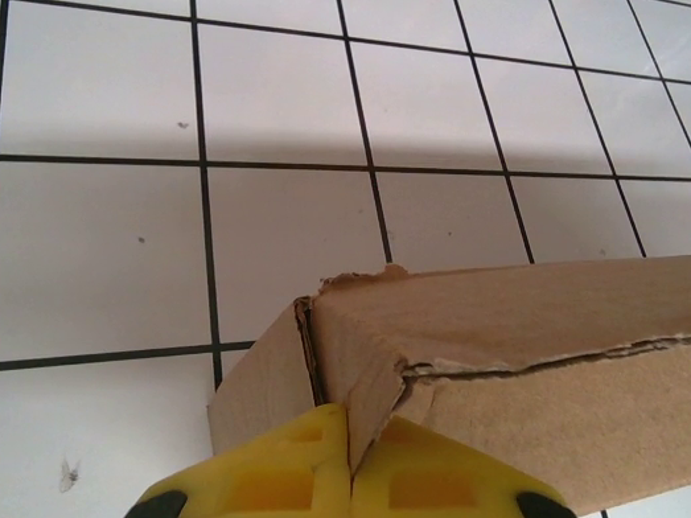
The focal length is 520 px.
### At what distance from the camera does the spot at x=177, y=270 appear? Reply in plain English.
Approximately 25.6 cm.

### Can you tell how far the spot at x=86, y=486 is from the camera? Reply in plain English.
21.3 cm.

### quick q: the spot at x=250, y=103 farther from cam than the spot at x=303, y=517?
Yes.

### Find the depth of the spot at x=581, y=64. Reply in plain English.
Approximately 42.5 cm.

